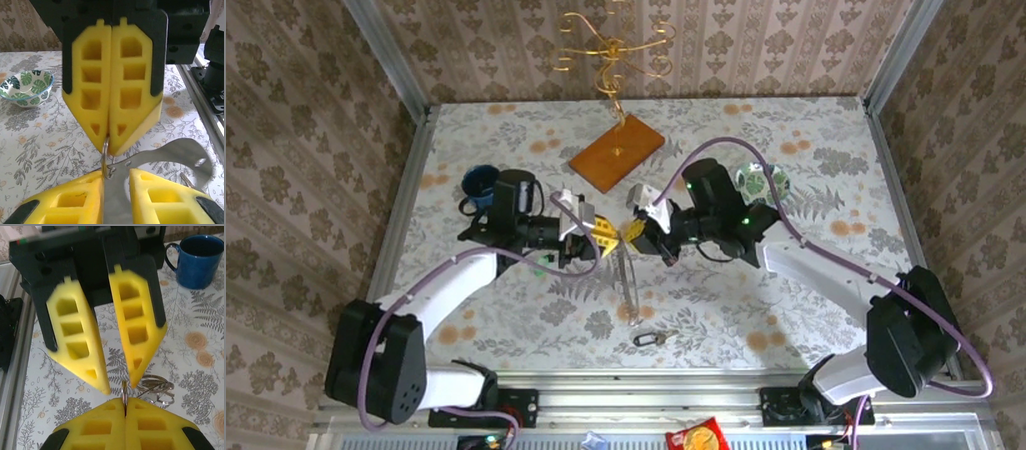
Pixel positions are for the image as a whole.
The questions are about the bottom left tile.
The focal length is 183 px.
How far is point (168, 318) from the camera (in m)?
0.376
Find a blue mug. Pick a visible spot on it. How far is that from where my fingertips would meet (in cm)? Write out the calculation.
Where the fingertips would meet: pixel (124, 407), depth ~ 9.3 cm
Blue mug: pixel (200, 261), depth ~ 35.1 cm
Forward = object depth - fingertip depth = 35.1 - 9.3 = 25.8 cm
Right of the fingertips ~ 15.1 cm
Down from the fingertips ~ -18.5 cm
Distance = sqrt(forward**2 + right**2 + down**2) = sqrt(25.8**2 + 15.1**2 + (-18.5)**2) = 35.2 cm
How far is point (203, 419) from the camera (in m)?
0.260
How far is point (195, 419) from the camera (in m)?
0.262
